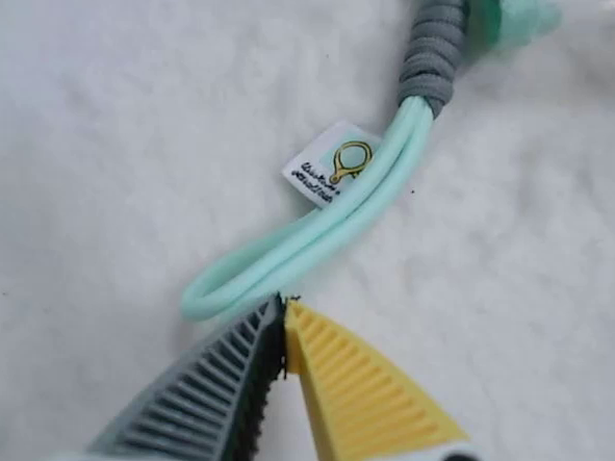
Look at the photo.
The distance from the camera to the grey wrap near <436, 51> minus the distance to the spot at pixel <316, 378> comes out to 5.7 cm.
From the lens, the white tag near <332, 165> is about 16.7 cm away.
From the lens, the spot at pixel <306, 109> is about 17.4 cm away.
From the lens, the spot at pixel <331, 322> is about 12.5 cm away.
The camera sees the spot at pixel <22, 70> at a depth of 19.0 cm.
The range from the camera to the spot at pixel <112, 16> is 19.1 cm.
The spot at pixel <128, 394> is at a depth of 16.0 cm.
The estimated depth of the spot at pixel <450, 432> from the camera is 8.7 cm.
